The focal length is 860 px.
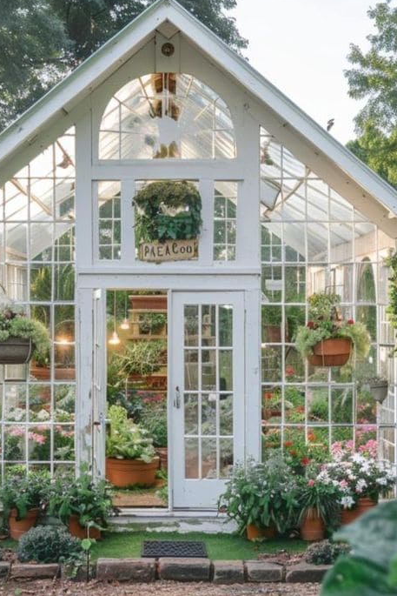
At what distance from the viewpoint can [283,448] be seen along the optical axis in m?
7.78

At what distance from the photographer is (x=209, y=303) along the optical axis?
310 inches

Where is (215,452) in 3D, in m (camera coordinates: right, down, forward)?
(0.15, 1.42, 7.83)

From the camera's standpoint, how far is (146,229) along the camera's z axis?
7.84 meters

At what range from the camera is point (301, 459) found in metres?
7.62

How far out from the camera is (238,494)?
7.25 meters

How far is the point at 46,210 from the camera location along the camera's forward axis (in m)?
8.08

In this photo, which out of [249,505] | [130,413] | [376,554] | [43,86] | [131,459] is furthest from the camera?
[43,86]

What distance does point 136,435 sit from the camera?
10002 mm

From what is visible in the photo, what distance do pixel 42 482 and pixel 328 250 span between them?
334 cm

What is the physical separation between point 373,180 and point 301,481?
2.66 metres

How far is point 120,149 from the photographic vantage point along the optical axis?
806 centimetres

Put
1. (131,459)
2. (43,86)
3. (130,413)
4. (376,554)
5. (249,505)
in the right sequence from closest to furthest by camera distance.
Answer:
(376,554), (249,505), (131,459), (130,413), (43,86)

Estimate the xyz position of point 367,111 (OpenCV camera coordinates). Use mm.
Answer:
(3981, -4389, 20603)

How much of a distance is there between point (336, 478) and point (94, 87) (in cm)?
410

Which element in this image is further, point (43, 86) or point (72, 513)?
point (43, 86)

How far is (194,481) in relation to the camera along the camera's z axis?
7837mm

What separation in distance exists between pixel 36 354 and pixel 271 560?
2.70 m

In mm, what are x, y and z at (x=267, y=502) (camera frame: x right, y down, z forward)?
(575, 1689, 7064)

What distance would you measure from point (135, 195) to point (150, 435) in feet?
13.8

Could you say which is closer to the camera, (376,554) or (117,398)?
(376,554)

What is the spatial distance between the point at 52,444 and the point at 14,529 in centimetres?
86

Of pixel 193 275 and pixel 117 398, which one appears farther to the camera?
pixel 117 398
